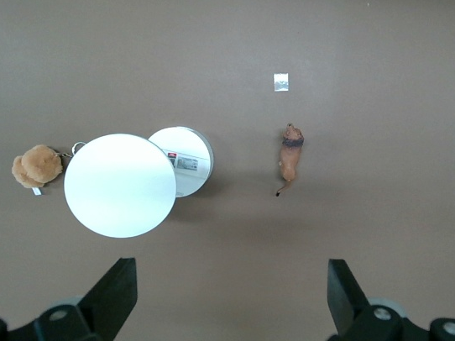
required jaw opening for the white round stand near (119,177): 11.8 cm.
